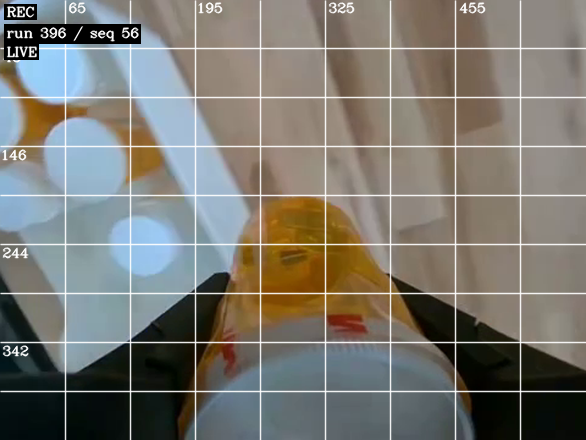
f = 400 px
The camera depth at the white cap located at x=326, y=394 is 6 cm.
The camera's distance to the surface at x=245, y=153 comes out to 27 cm.
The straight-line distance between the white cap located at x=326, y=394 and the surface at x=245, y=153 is 22 cm.
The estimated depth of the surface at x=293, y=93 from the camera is 25 cm.
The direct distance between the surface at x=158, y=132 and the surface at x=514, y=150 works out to 21 cm.
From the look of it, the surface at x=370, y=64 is 24 cm from the camera.
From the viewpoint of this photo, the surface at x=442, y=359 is 6 cm away.
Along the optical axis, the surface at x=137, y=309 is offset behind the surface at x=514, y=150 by 5 cm.
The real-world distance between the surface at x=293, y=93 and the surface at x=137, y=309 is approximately 20 cm.
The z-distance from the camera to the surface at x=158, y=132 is 19 cm.
